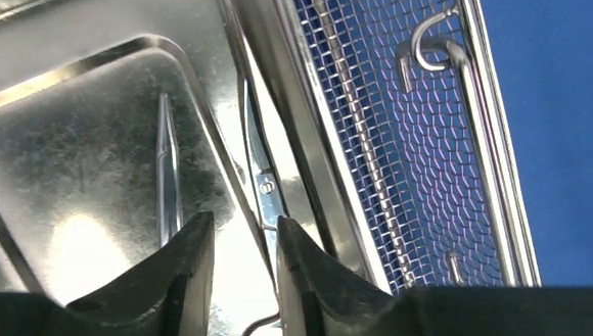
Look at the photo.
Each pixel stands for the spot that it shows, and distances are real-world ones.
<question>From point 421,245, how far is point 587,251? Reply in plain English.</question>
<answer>Going straight from point 421,245 to point 587,251 covers 105 millimeters.</answer>
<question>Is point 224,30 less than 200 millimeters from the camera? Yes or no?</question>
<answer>yes</answer>
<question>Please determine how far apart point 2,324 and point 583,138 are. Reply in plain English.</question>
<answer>The vector from point 2,324 to point 583,138 has a length of 273 millimeters.</answer>
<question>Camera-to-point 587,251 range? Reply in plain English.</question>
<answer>The camera's distance to point 587,251 comes out to 259 millimeters.</answer>
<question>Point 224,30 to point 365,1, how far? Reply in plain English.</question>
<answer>The real-world distance between point 224,30 and point 365,1 is approximately 60 millimeters.</answer>
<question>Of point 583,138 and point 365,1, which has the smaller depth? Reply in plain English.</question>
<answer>Of point 365,1 and point 583,138, the one nearer the lens is point 365,1.</answer>
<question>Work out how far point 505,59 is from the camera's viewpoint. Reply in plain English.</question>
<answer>The distance between the lens and point 505,59 is 220 millimeters.</answer>
